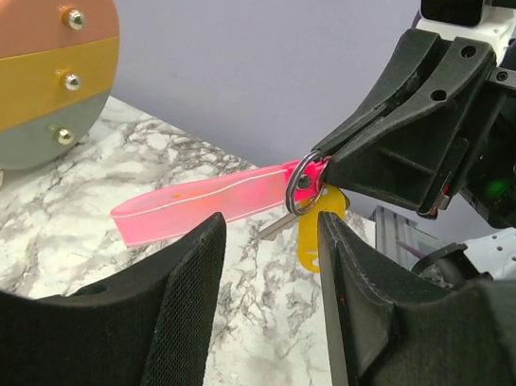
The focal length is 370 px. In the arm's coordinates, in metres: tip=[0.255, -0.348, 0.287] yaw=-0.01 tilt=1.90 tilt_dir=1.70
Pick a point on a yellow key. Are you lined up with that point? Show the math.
Yellow key: at (333, 201)
Where the gripper would land if lowered vertically: below the image
Offset right in the image ~ 0.032 m
Offset up in the image ~ 0.032 m
Image right, in the arm's axes = (cos(yaw), sin(yaw)) = (cos(-0.01), sin(-0.01)) = (1.000, -0.010)
Image up, in the arm's axes = (-sin(yaw), cos(yaw)) = (0.010, 1.000)
Move = offset right * image right + offset up * image up = 0.032 * (1.000, -0.010) + 0.032 * (0.010, 1.000) = (0.032, 0.032) m
Target = tip + move = (0.255, -0.348) + (0.032, 0.032) = (0.287, -0.316) m
Distance to move = sqrt(0.032**2 + 0.032**2) = 0.045 m
Lined up (within 0.02 m)? 0.045 >= 0.02, so no
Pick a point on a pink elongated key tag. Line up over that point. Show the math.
Pink elongated key tag: at (165, 214)
Where the gripper would land if lowered vertically: below the image
Offset right in the image ~ -0.041 m
Offset up in the image ~ 0.008 m
Image right, in the arm's axes = (cos(yaw), sin(yaw)) = (cos(-0.01), sin(-0.01)) = (1.000, -0.010)
Image up, in the arm's axes = (-sin(yaw), cos(yaw)) = (0.010, 1.000)
Move = offset right * image right + offset up * image up = -0.041 * (1.000, -0.010) + 0.008 * (0.010, 1.000) = (-0.041, 0.008) m
Target = tip + move = (0.255, -0.348) + (-0.041, 0.008) = (0.214, -0.340) m
Distance to move = sqrt((-0.041)**2 + 0.008**2) = 0.042 m
Already lined up (within 0.02 m)? 0.042 >= 0.02, so no
